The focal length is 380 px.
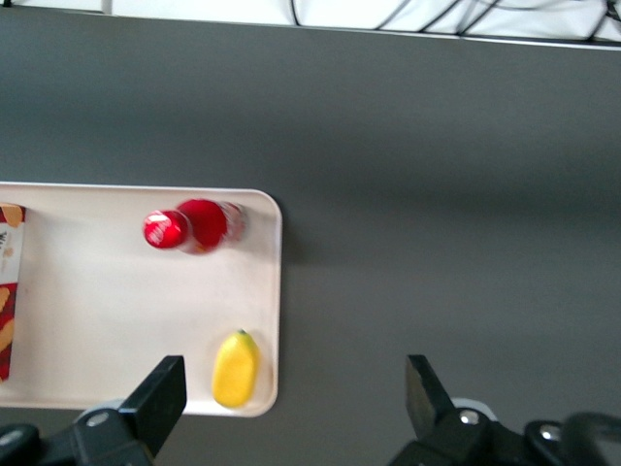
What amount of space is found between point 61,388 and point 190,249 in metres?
0.312

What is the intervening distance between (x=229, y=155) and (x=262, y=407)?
0.991 feet

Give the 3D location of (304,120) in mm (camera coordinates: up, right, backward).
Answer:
(132, -13, -439)

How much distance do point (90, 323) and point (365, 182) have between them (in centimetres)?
37.3

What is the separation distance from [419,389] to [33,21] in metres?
0.571

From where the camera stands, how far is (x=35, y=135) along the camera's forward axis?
44.2 cm

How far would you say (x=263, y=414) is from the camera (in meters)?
0.450

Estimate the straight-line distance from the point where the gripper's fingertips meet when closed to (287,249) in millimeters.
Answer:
291

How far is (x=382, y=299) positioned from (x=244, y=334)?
0.546 ft

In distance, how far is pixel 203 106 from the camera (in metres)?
0.439

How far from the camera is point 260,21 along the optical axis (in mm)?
436

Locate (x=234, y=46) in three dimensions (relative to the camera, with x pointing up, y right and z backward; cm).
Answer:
(22.0, -9.5, -43.6)

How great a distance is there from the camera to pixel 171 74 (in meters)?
0.438

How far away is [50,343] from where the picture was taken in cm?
45.1

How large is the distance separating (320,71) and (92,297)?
38.5 centimetres

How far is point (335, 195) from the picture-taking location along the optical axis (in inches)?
17.37

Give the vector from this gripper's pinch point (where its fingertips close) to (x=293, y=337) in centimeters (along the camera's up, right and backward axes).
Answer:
(-7.1, -1.6, -29.2)

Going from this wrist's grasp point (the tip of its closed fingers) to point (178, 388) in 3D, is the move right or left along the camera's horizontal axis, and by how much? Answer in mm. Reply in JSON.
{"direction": "left", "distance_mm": 40}

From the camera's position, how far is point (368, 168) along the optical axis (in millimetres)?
440

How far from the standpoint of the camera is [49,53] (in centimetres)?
43.9

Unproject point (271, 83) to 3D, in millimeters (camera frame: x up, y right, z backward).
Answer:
(177, -51, -438)

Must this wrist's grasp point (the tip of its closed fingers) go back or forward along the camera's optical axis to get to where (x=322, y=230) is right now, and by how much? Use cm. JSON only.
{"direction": "forward", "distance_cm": 28.7}
